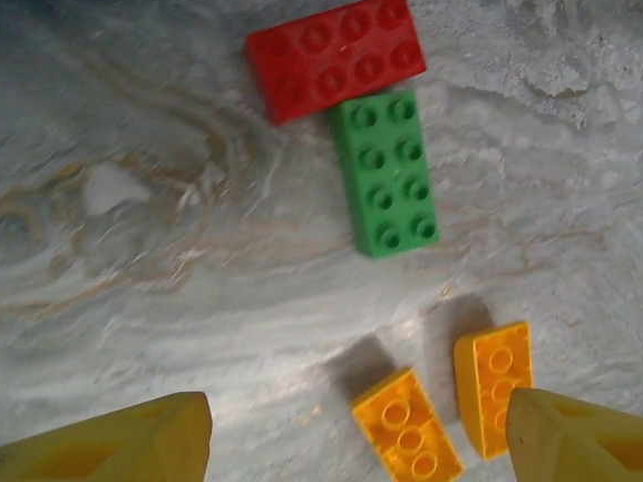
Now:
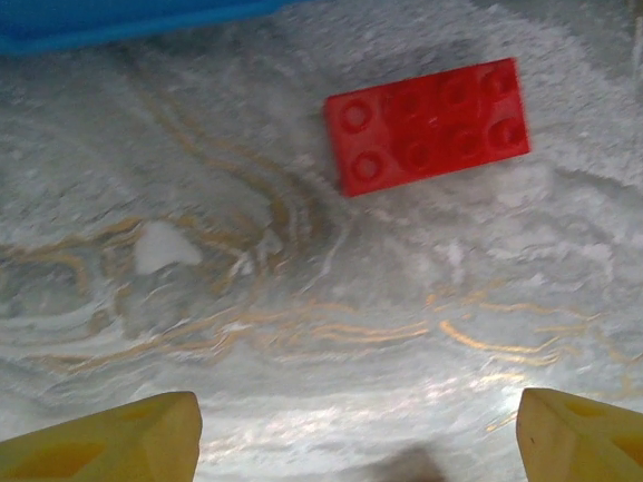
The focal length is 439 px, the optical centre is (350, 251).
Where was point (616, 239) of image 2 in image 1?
[504, 143]
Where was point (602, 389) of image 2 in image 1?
[507, 269]
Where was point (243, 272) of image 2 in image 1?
[191, 203]
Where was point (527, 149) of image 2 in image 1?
[424, 69]
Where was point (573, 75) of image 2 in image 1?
[454, 4]
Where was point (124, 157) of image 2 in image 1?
[58, 104]
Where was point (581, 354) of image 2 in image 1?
[488, 242]
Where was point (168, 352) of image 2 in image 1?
[131, 285]
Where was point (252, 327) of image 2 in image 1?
[207, 252]
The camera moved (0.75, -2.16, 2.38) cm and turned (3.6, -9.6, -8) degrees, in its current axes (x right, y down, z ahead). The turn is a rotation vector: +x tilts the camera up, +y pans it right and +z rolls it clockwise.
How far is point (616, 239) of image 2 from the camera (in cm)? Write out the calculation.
Same point in image 1: (504, 143)
Lens distortion: small
Corrected for the turn = (504, 143) rotated by (-3.6, 9.6, 8) degrees = (603, 194)
Disparity in y = 194 − 239 = -45 px
Pixels from centre = 194 − 251 = -57 px
Depth = (focal length × move down − pixels from centre × move ahead) ÷ disparity = (439 × (-2.16) − (-57) × 2.38) ÷ (-45) = (-948.24 − (-135.66)) ÷ (-45) = -812.58 ÷ (-45) = 18.1 cm
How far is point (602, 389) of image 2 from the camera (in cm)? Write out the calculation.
Same point in image 1: (507, 269)
Lens distortion: small
Corrected for the turn = (507, 269) rotated by (-3.6, 9.6, 8) degrees = (591, 328)
Disparity in y = 328 − 389 = -61 px
Pixels from centre = 328 − 251 = 77 px
Depth = (focal length × move down − pixels from centre × move ahead) ÷ disparity = (439 × (-2.16) − 77 × 2.38) ÷ (-61) = (-948.24 − 183.26) ÷ (-61) = -1131.5 ÷ (-61) = 18.5 cm
